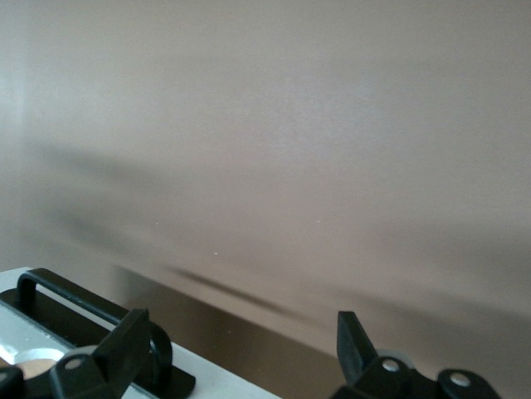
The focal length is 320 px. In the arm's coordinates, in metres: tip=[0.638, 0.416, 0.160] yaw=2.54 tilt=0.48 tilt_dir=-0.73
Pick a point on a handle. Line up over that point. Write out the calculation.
Handle: at (75, 300)
Going straight down, the gripper lands at: (329, 255)
Gap right in the picture ≈ -0.146 m
Gap up in the picture ≈ -0.015 m
Picture right, in the arm's axes = (cos(yaw), sin(yaw)) = (cos(2.54), sin(2.54)) = (-0.824, 0.566)
Picture up, in the arm's axes = (-sin(yaw), cos(yaw)) = (-0.566, -0.824)
Move = gap right × picture right + gap up × picture up = -0.146 × (-0.824, 0.566) + (-0.015) × (-0.566, -0.824) = (0.129, -0.070) m
New position = tip + move = (0.638, 0.416) + (0.129, -0.070) = (0.767, 0.346) m
Distance to move = √(0.129² + (-0.070)²) = 0.147 m
Lined up already (within 0.02 m)? 0.147 ≥ 0.02, so no
